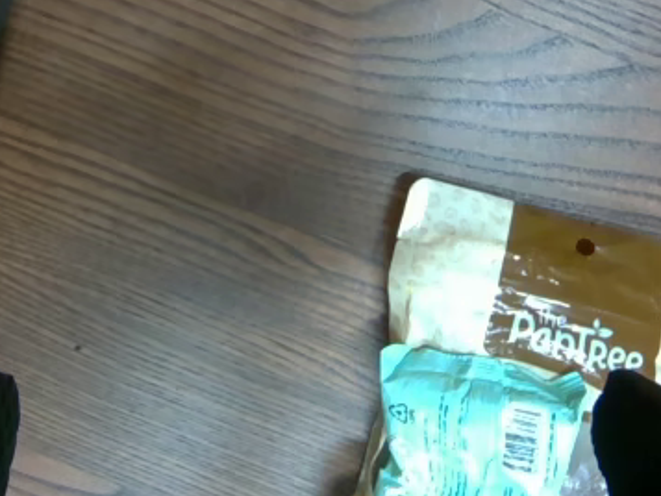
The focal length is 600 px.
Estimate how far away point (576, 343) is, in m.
0.24
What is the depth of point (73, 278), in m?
0.29
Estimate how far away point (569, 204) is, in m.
0.27
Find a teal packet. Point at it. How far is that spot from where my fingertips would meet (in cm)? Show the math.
Where the fingertips would meet: at (290, 397), depth ~ 9.5 cm
Teal packet: at (482, 417), depth ~ 23.6 cm
Forward = object depth - fingertip depth = 23.6 - 9.5 = 14.1 cm
Right of the fingertips ~ 7.4 cm
Down from the fingertips ~ 5.8 cm
Straight-line distance = sqrt(forward**2 + right**2 + down**2) = sqrt(14.1**2 + 7.4**2 + 5.8**2) = 16.9 cm
